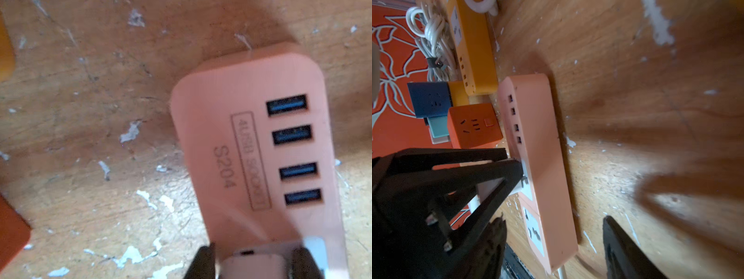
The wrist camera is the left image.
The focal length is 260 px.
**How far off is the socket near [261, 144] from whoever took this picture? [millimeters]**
About 79 millimeters

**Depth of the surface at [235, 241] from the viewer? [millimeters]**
About 92 millimeters

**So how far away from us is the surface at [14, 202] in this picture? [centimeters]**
About 14.1 centimeters

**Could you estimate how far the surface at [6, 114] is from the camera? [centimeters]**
About 12.7 centimeters

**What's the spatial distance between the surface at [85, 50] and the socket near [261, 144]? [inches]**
About 3.1 inches

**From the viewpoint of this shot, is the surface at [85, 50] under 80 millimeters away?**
No

